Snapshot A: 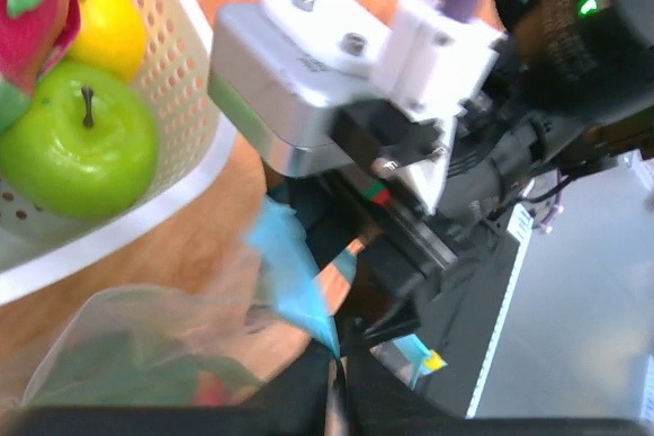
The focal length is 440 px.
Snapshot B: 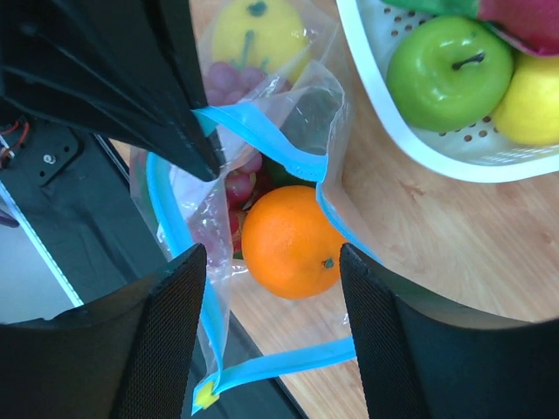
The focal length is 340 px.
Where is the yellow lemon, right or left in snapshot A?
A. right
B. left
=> B
